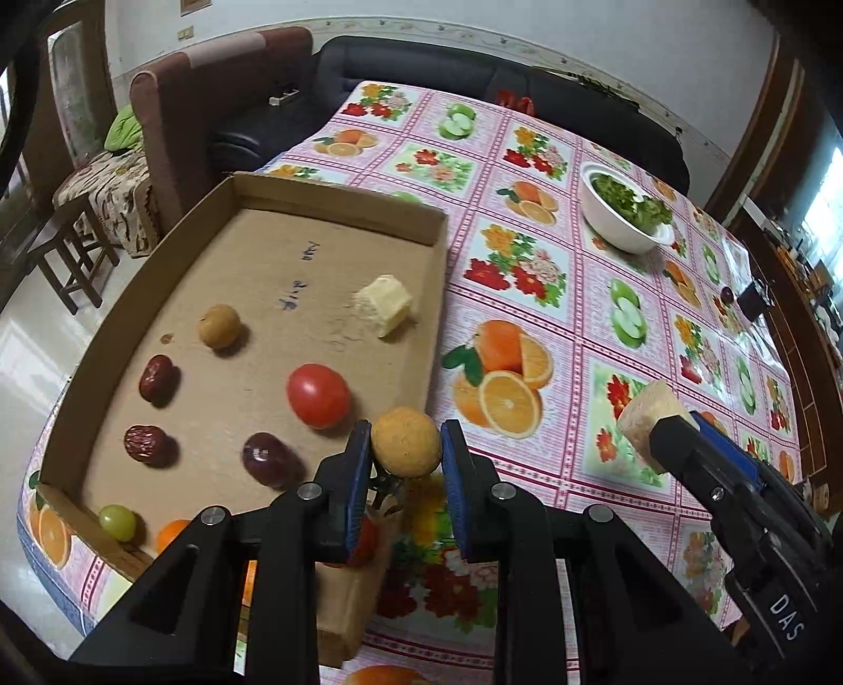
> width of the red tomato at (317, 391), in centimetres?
3.0 centimetres
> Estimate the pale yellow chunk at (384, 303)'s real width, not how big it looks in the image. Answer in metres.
0.034 metres
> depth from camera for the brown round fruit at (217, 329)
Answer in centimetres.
17.3 centimetres
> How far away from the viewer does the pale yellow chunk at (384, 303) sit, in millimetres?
199 millimetres
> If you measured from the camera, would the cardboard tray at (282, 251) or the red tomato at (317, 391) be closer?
The red tomato
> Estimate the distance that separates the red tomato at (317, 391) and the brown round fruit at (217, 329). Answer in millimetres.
78 millimetres
